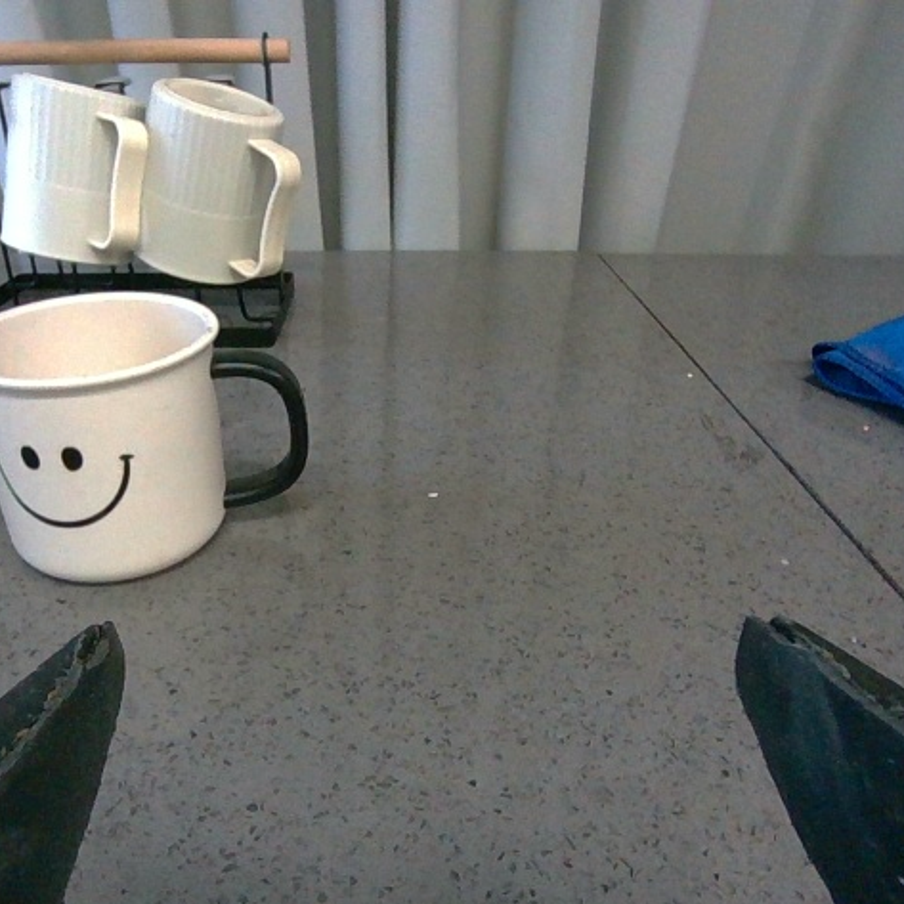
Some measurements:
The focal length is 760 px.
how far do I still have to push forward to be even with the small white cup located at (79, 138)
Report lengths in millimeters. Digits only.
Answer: 389
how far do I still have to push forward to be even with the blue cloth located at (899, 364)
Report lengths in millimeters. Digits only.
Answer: 297
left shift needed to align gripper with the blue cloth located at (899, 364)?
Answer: no
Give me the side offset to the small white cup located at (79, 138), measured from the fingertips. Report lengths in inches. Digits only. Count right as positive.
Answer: -6
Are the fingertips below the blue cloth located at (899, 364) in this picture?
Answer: yes
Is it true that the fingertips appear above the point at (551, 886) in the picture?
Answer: yes
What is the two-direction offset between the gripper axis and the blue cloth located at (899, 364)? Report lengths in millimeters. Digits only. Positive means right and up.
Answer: (283, -82)
